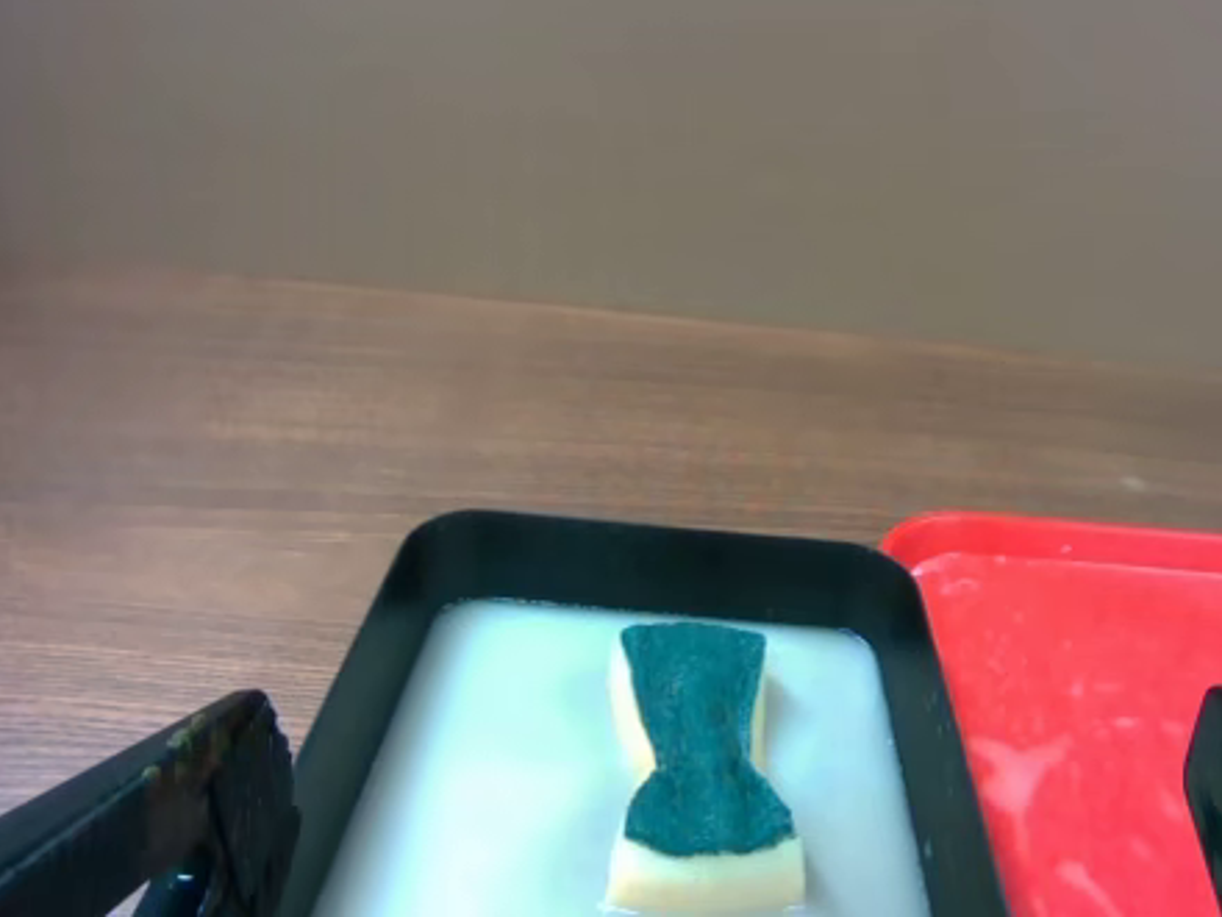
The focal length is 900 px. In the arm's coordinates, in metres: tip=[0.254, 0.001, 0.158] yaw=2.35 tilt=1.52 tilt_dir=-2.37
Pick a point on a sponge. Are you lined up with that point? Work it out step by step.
Sponge: pixel (712, 857)
Spot straight below the gripper: below the image
Offset right in the image ~ 0.011 m
Offset up in the image ~ 0.086 m
Image right, in the arm's axes = (cos(yaw), sin(yaw)) = (cos(2.35), sin(2.35)) = (-0.703, 0.711)
Image up, in the arm's axes = (-sin(yaw), cos(yaw)) = (-0.711, -0.703)
Move = offset right * image right + offset up * image up = 0.011 * (-0.703, 0.711) + 0.086 * (-0.711, -0.703) = (-0.069, -0.053) m
Goal = tip + move = (0.254, 0.001) + (-0.069, -0.053) = (0.185, -0.052) m
Length of the move = sqrt((-0.069)**2 + (-0.053)**2) = 0.087 m
Lined up (within 0.02 m)? 0.087 >= 0.02, so no
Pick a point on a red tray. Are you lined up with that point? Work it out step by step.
Red tray: pixel (1092, 615)
Spot straight below the gripper: below the image
Offset right in the image ~ 0.173 m
Offset up in the image ~ 0.229 m
Image right, in the arm's axes = (cos(yaw), sin(yaw)) = (cos(2.35), sin(2.35)) = (-0.703, 0.711)
Image up, in the arm's axes = (-sin(yaw), cos(yaw)) = (-0.711, -0.703)
Move = offset right * image right + offset up * image up = 0.173 * (-0.703, 0.711) + 0.229 * (-0.711, -0.703) = (-0.284, -0.038) m
Goal = tip + move = (0.254, 0.001) + (-0.284, -0.038) = (-0.030, -0.037) m
Length of the move = sqrt((-0.284)**2 + (-0.038)**2) = 0.287 m
Lined up (within 0.02 m)? 0.287 >= 0.02, so no
